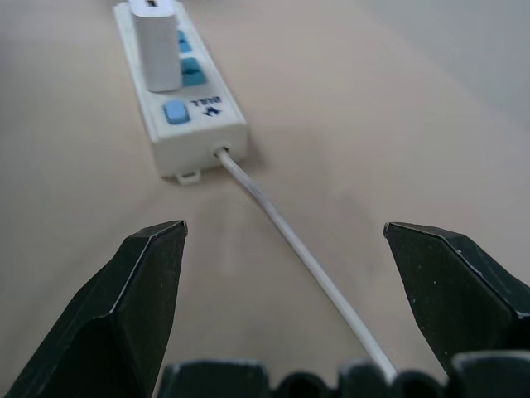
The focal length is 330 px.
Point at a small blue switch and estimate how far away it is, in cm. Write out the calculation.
Pixel: (174, 111)
Endpoints: (165, 115), (187, 108)
Span in pixels = √((187 − 165)² + (115 − 108)²) = 23 px
Physical span ≈ 1.3 cm
Distance = focal length × physical span / span in pixels = 330 × 1.3 / 23 = 18.7 cm
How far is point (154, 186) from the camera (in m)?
0.205
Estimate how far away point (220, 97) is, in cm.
20.8
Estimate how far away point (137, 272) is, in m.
0.067
